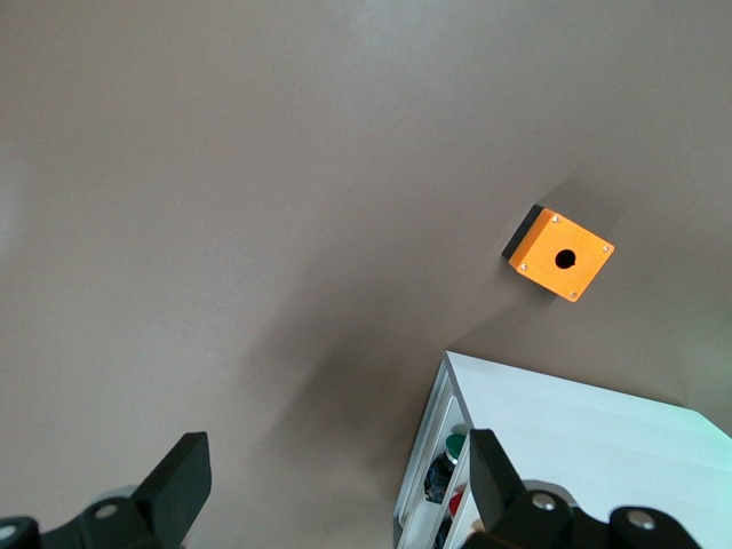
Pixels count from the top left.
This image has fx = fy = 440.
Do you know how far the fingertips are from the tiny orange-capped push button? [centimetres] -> 36.9
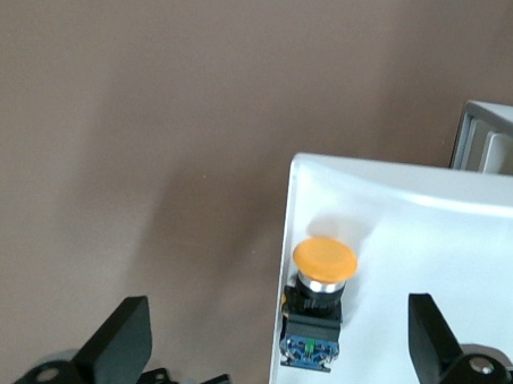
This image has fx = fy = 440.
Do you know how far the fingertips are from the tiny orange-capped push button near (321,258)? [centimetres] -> 9.7
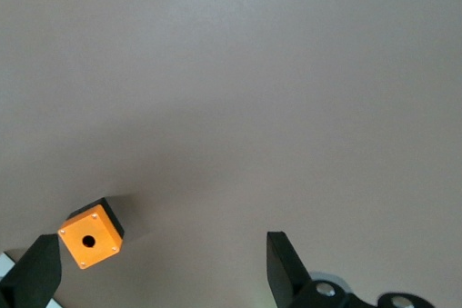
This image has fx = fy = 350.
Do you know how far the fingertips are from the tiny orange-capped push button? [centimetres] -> 44.1
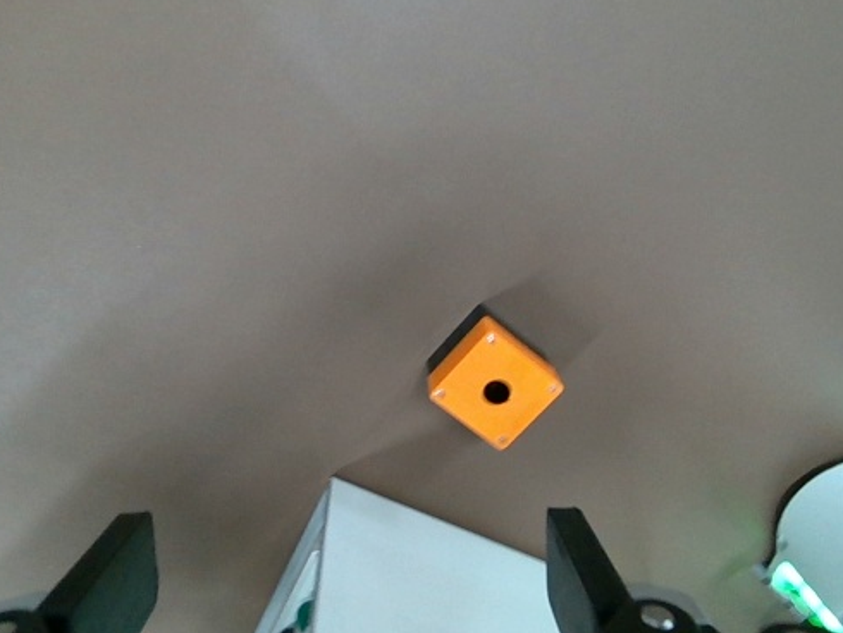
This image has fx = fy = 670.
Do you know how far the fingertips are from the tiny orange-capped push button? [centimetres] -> 37.0
